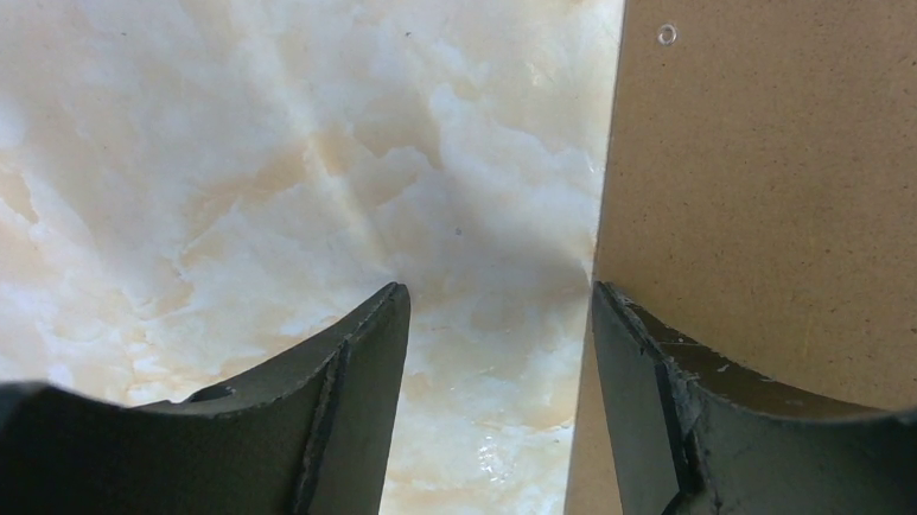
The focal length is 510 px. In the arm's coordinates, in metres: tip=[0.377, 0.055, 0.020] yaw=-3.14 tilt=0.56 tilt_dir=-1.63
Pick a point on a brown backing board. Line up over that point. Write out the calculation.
Brown backing board: pixel (797, 217)
Going straight down, the gripper lands at: (500, 288)
Gap right in the picture ≈ 0.085 m
Gap up in the picture ≈ 0.023 m
Picture right, in the arm's axes = (cos(yaw), sin(yaw)) = (cos(-3.14), sin(-3.14)) = (-1.000, -0.002)
Picture up, in the arm's axes = (-sin(yaw), cos(yaw)) = (0.002, -1.000)
Move = gap right × picture right + gap up × picture up = 0.085 × (-1.000, -0.002) + 0.023 × (0.002, -1.000) = (-0.085, -0.023) m
New position = tip + move = (0.377, 0.055) + (-0.085, -0.023) = (0.292, 0.032) m
Length of the move = √((-0.085)² + (-0.023)²) = 0.088 m
Already lined up (within 0.02 m)? 0.088 ≥ 0.02, so no
